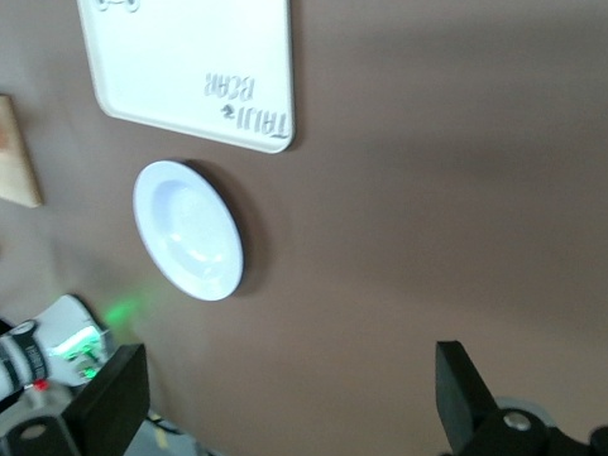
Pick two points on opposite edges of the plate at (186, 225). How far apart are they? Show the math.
Physical size ≈ 21.5 cm
Edge pixels: (154, 163), (222, 298)
Apparent size = √((222 − 154)² + (298 − 163)²) = 151 px
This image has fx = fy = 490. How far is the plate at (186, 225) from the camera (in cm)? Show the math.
Depth = focal length × physical size / apparent size = 490 × 21.5 / 151 = 69.8 cm
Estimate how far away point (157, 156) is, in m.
0.74
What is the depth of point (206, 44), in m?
0.60
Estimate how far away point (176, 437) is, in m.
1.08
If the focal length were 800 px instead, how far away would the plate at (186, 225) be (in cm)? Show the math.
Depth = focal length × physical size / apparent size = 800 × 21.5 / 151 = 113.9 cm
